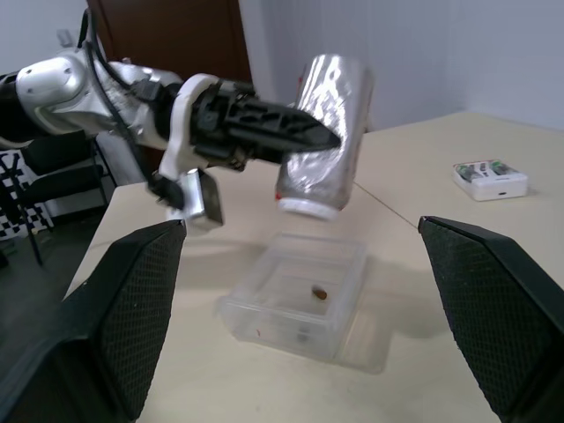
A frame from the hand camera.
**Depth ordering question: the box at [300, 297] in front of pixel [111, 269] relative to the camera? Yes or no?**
No

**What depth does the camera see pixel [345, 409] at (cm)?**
About 22.1 cm.

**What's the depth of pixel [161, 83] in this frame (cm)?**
Approximately 26.1 cm.

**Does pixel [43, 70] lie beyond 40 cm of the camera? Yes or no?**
No

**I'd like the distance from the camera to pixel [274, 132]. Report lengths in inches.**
About 9.0 in.

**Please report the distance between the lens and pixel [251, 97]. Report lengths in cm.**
Depth: 24.3 cm.

